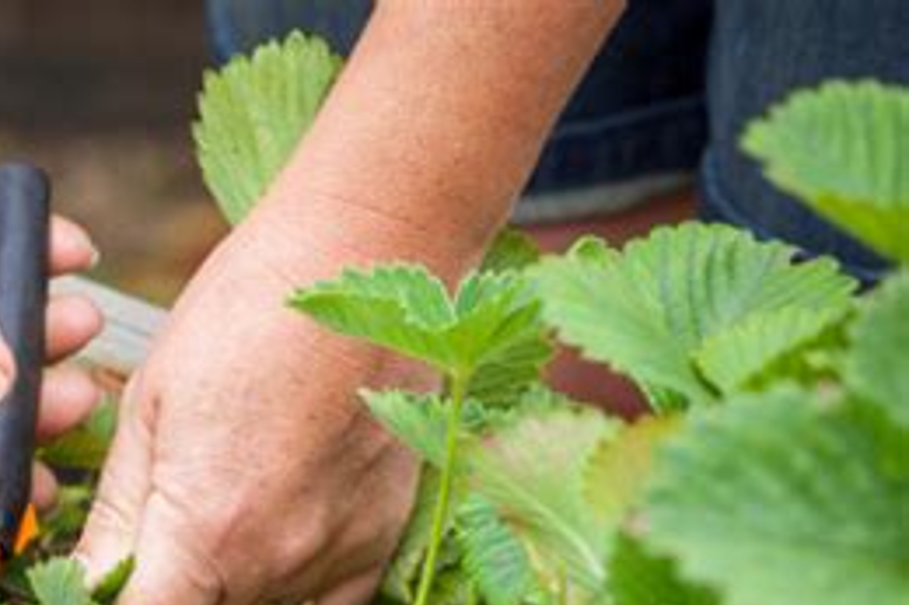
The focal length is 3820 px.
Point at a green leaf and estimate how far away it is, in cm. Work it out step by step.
Position in the image: (680, 302)
Edges: (547, 316), (854, 281)
Apparent size = sqrt((854 - 547)^2 + (316 - 281)^2) = 309 px
Physical size ≈ 7.2 cm
Distance = focal length * physical size / apparent size = 3820 * 7.2 / 309 = 89.0 cm
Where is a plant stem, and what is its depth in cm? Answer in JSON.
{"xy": [424, 571], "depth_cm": 99.1}
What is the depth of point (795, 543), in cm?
73.7
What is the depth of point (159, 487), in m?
1.080
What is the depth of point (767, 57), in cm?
130.6
